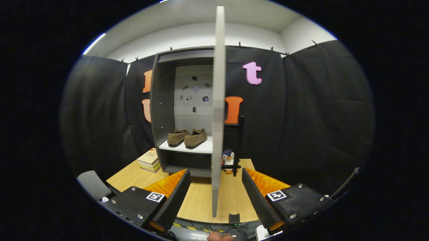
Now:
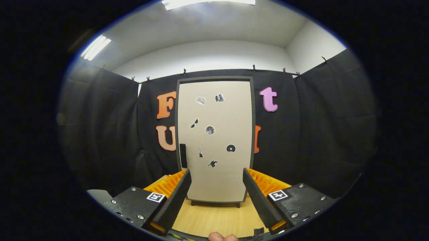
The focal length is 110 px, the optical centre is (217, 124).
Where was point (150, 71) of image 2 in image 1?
[140, 53]
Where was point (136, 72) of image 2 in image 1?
[126, 55]
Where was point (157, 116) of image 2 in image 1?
[143, 91]
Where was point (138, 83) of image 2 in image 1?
[128, 64]
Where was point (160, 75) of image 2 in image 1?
[148, 54]
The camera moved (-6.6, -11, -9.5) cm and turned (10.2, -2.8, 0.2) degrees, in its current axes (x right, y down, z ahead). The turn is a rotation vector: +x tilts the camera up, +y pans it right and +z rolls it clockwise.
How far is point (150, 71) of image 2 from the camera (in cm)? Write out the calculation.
In image 1: (140, 53)
Lens distortion: too large to triangulate
Estimated depth ≈ 128.3 cm
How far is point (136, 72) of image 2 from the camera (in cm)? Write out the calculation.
In image 1: (126, 55)
Lens distortion: too large to triangulate
Estimated depth ≈ 130.6 cm
